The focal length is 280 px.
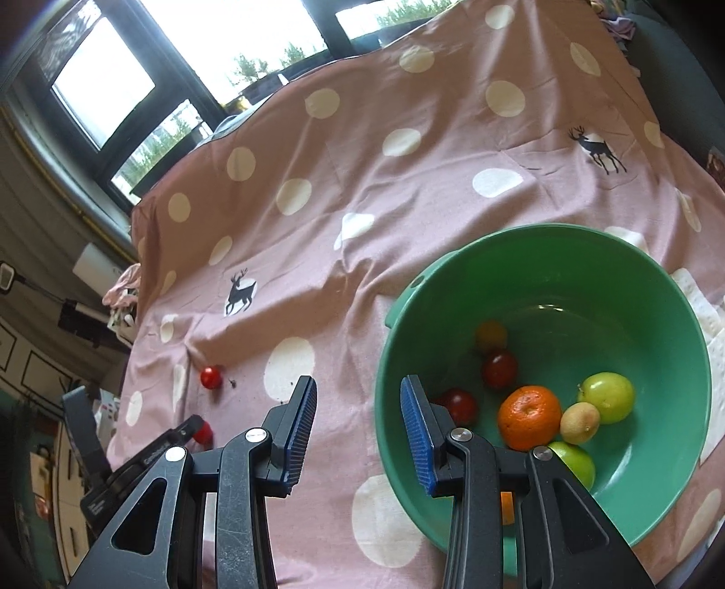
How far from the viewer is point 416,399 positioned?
9.8 cm

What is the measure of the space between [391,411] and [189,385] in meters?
0.298

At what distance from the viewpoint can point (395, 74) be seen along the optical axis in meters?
0.370

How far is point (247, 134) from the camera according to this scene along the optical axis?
441mm

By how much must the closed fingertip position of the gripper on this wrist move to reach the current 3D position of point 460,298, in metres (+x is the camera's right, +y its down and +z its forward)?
(0.068, -0.045, 0.057)

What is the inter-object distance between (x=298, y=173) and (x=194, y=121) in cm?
94.6

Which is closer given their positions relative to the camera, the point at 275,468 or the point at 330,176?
the point at 275,468

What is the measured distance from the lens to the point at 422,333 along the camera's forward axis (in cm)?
17.5

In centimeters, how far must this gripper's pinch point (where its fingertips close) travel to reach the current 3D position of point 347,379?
11.0

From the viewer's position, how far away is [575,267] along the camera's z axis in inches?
6.01

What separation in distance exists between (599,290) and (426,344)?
0.137 meters

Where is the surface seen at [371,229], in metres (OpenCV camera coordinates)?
(0.012, -0.094, 0.313)

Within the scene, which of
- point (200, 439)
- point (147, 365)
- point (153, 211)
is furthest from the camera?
point (153, 211)

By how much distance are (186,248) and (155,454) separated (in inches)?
20.94

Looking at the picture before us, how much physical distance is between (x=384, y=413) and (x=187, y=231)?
61.8cm

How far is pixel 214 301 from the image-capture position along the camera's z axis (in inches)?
16.58

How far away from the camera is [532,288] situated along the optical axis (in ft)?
0.592

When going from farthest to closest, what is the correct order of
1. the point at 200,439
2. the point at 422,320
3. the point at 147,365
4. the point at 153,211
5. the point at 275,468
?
1. the point at 153,211
2. the point at 147,365
3. the point at 200,439
4. the point at 422,320
5. the point at 275,468

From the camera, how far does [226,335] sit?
31.7 centimetres

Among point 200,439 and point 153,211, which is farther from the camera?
point 153,211

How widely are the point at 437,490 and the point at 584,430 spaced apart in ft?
0.369

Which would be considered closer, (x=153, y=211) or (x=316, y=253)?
(x=316, y=253)

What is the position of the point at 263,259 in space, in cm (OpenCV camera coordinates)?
(-15.5, -8.2, 41.6)

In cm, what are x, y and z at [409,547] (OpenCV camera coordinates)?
(3.0, 14.5, 12.4)

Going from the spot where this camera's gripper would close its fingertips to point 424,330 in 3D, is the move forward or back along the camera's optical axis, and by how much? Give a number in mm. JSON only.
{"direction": "forward", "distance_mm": 47}

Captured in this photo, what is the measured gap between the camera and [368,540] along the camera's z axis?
0.149m

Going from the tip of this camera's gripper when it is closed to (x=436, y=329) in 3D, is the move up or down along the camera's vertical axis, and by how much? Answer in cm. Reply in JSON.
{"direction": "up", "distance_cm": 2.4}
